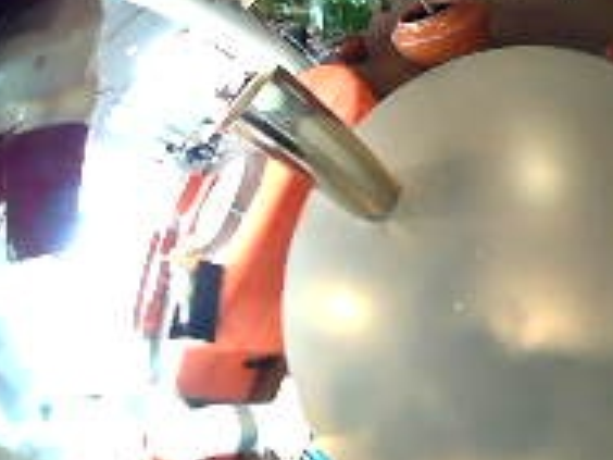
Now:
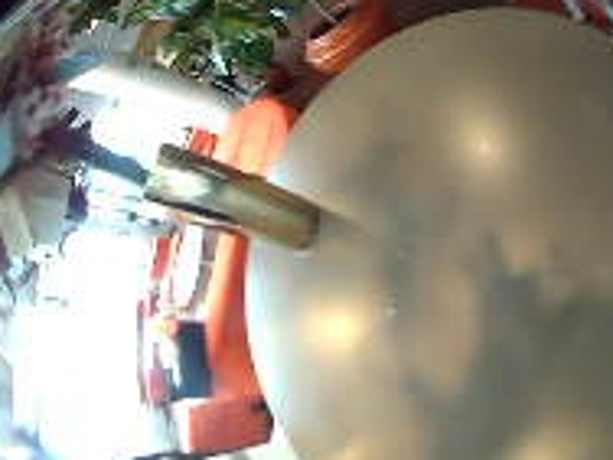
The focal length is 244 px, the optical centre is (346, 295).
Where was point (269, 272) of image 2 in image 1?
[323, 235]
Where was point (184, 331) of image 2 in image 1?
[201, 271]
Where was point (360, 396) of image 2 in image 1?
[396, 380]
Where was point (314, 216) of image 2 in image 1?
[394, 190]
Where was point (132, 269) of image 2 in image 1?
[156, 197]
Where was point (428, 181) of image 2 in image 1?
[518, 197]
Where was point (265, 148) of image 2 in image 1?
hidden
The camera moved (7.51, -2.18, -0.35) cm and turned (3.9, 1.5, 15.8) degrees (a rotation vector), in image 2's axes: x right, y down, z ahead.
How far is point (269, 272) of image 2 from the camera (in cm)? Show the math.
In image 1: (323, 235)
Lens distortion: small
With the camera's turn undone = (323, 235) rotated by (-3.9, -1.5, -15.8) degrees = (304, 261)
Shift in x = 304 - 269 = 35 px
Pixels from centre = 304 - 346 = -42 px
Depth = (focal length * move right - pixels from centre * move ahead) / shift = (244 * 7.51 - (-42) * (-0.35)) / 35 = (1832.44 - 14.7) / 35 = 1817.74 / 35 = 51.9 cm
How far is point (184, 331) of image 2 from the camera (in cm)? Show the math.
In image 1: (201, 271)
Lens distortion: too large to triangulate
Depth ≈ 99.5 cm
